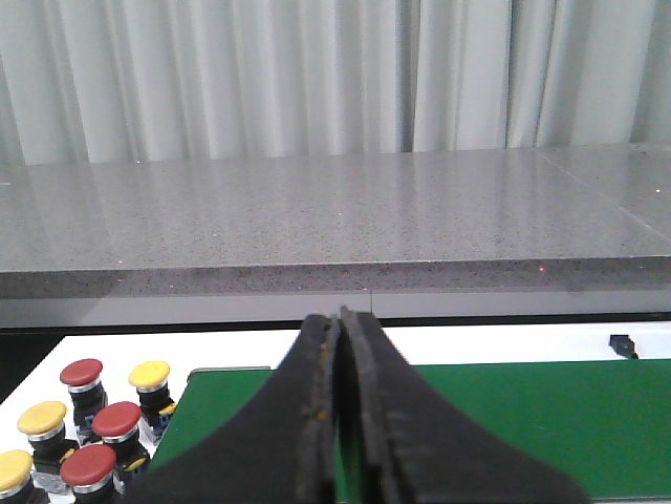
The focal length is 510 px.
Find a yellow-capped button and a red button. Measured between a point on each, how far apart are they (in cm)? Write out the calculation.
Yellow-capped button: at (150, 373), depth ≈ 49.3 cm
Red button: at (82, 372), depth ≈ 49.5 cm
Gap across the image ≈ 6.5 cm
Depth gap = 49.5 - 49.3 = 0.2 cm
Distance = sqrt(gap across the image^2 + depth gap^2) = sqrt(6.5^2 + 0.2^2) = 6.5 cm
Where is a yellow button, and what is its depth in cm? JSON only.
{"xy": [43, 417], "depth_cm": 43.7}
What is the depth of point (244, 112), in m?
1.22
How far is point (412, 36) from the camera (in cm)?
118.1
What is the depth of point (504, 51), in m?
1.15
